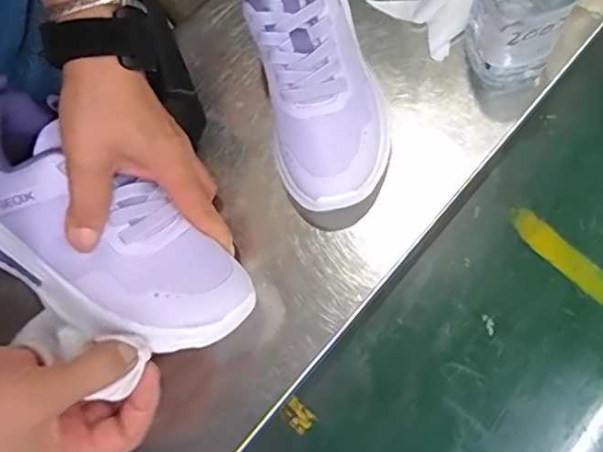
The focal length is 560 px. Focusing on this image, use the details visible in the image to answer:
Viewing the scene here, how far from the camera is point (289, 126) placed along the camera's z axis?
37.0 centimetres

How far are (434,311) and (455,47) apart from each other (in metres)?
0.21

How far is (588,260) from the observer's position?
39.3 cm

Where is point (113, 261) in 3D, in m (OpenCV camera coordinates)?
(-0.103, 0.017, 0.350)

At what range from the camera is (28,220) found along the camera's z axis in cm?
36.0

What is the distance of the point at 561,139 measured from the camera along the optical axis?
0.41 meters

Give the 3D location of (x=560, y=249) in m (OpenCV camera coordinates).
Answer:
(0.195, 0.018, 0.400)

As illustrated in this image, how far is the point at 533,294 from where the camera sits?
39.8cm

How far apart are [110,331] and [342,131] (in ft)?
0.58

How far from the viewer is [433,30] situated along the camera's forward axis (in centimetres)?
41.3

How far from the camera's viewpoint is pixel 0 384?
12.11 inches

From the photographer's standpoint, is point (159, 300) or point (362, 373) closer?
point (159, 300)

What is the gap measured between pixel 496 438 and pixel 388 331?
99 millimetres

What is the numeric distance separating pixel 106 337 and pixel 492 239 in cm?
26.0

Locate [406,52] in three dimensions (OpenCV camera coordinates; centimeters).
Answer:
(8.5, -14.0, 42.8)

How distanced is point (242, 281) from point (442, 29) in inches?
9.37

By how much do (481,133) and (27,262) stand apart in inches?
12.07

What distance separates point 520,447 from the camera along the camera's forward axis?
37.8cm

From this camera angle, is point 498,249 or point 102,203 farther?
point 498,249

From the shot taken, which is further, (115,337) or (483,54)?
(483,54)

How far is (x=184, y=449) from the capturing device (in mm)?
425
